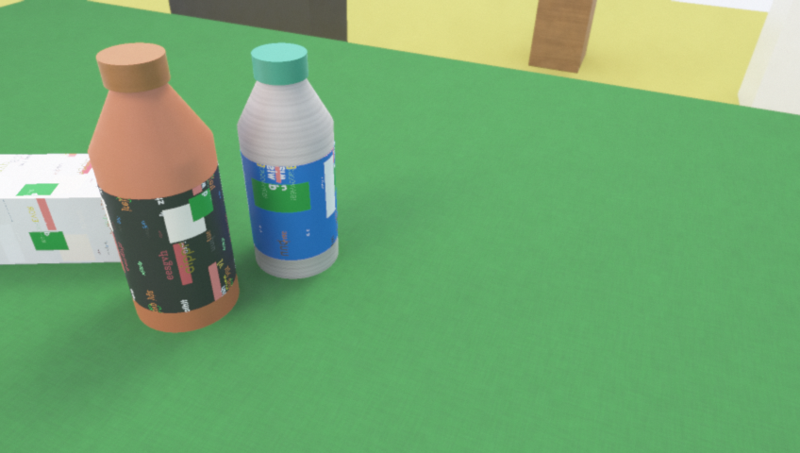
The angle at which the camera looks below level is 35 degrees.
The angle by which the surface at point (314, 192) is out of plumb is 0 degrees.
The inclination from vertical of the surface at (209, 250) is 0 degrees.
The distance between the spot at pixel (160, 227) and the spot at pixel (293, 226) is 82 millimetres.
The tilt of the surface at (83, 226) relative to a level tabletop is 90 degrees.
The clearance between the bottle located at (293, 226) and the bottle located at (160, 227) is 18 millimetres.
